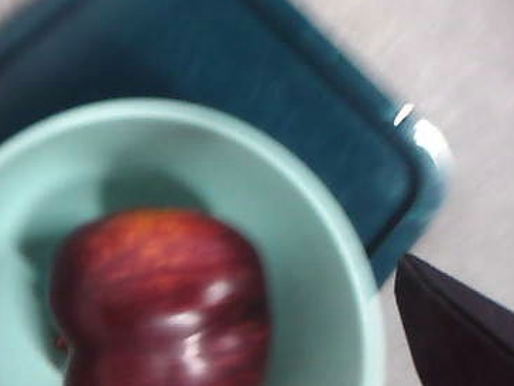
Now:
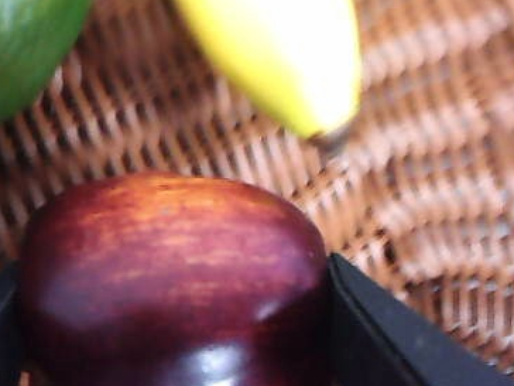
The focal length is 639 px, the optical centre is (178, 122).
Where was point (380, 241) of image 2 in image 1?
out of view
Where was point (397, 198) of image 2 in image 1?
out of view
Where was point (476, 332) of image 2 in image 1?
out of view
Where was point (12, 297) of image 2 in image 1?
on the gripper
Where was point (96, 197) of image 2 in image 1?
moved
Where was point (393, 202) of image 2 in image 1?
out of view
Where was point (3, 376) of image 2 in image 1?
on the gripper
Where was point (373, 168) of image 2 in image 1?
out of view
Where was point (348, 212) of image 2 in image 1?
out of view
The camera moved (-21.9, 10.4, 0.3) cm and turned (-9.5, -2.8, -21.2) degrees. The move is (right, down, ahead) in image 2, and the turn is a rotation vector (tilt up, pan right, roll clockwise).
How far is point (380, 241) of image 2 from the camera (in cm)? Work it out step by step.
Same point in image 1: out of view, so can't triangulate
Depth ≈ 17.9 cm
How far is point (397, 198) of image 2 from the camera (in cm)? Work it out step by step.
Same point in image 1: out of view, so can't triangulate
Depth ≈ 17.2 cm
